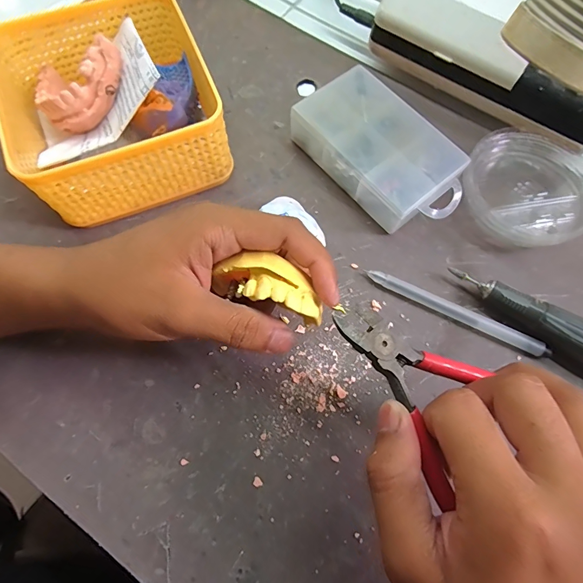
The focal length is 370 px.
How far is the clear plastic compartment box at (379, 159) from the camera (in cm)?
27.8
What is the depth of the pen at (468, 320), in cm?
25.2
